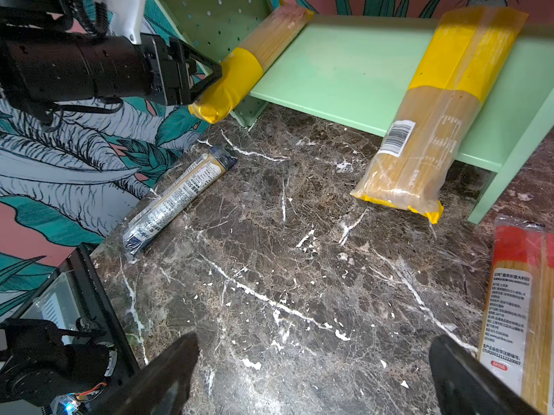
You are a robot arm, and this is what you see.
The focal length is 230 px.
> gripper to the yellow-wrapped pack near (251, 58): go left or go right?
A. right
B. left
B
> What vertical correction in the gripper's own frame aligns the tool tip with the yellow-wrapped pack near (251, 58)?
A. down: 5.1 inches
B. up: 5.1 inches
B
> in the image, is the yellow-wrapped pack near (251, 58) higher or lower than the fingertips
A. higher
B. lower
A
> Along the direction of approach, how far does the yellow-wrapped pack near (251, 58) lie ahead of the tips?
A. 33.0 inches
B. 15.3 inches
B
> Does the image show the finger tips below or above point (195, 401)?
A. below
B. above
B
